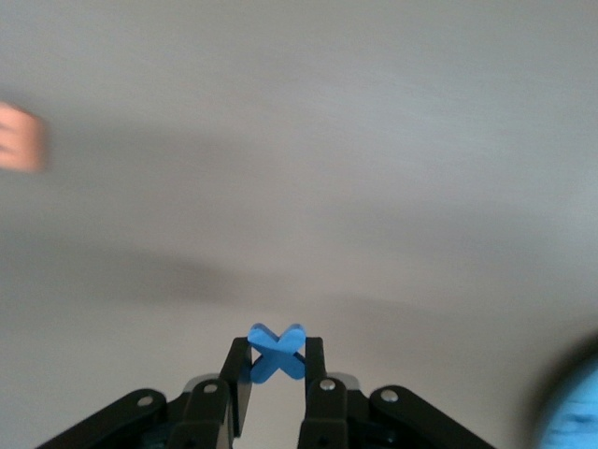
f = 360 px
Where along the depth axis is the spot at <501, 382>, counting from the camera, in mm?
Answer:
280
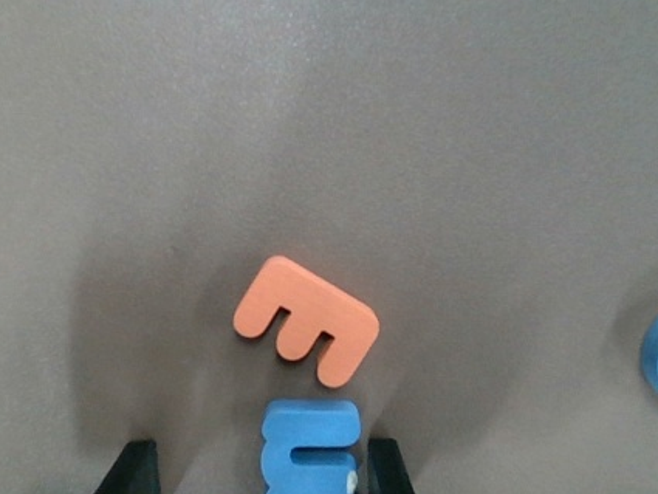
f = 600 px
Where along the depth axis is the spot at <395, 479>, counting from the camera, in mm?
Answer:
133
